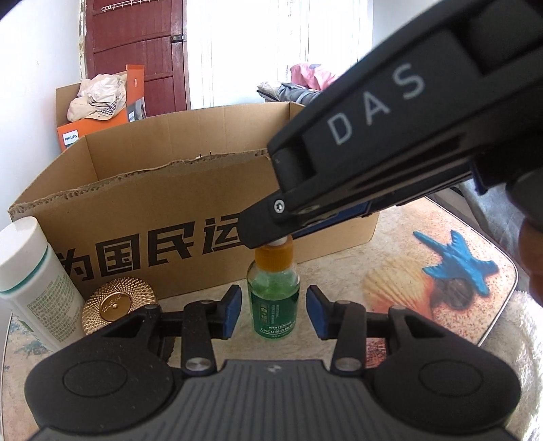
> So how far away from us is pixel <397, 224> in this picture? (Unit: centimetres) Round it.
29 cm.
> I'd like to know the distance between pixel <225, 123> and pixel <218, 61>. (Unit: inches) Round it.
About 71 in, straight-line.
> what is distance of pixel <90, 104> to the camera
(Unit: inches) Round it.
Pixel <90, 104> sits about 36 in away.
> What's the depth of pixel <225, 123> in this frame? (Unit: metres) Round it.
About 0.34 m.
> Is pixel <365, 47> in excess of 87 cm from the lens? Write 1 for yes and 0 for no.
1
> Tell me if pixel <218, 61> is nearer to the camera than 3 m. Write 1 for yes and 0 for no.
1
